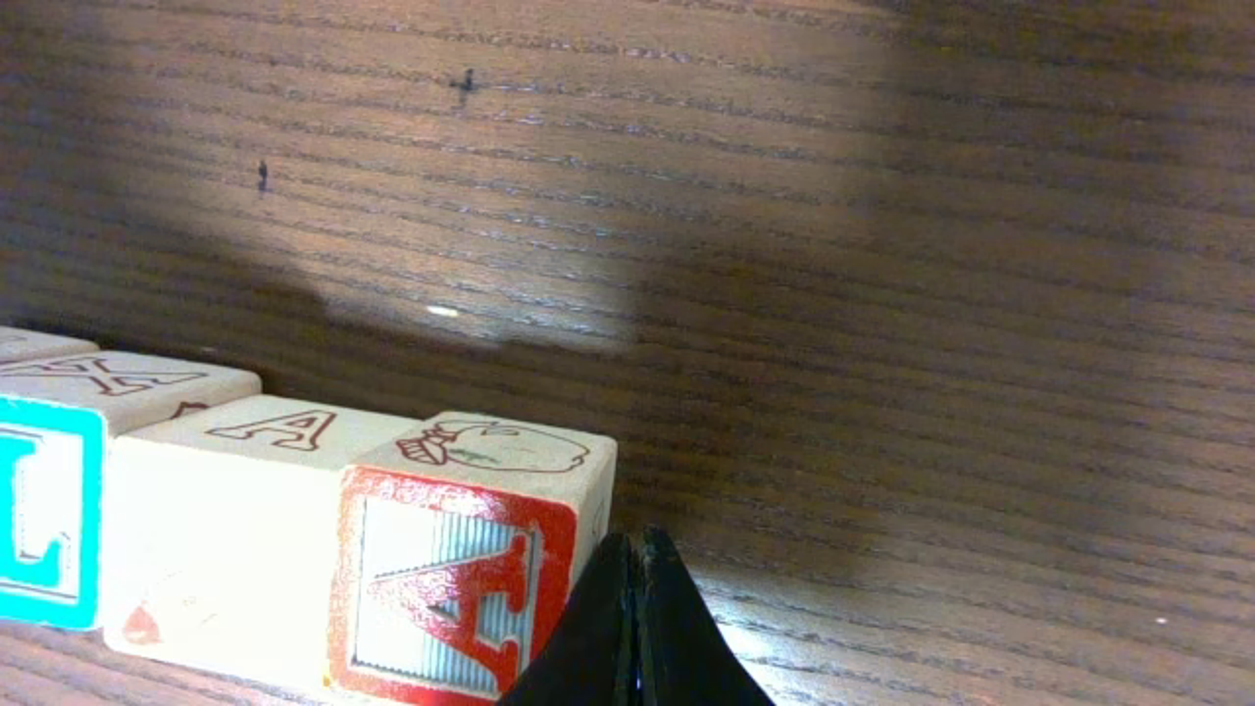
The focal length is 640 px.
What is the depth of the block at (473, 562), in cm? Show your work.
True span ≈ 2.9 cm
Opposite edges: (340, 545), (578, 576)
Span in the image = sqrt((578 - 340)^2 + (576 - 545)^2) = 240 px
Distance = focal length * true span / span in the image = 640 * 2.9 / 240 = 7.7 cm
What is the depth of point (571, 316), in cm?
10.0
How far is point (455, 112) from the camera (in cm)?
9.9
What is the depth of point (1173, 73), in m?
0.08
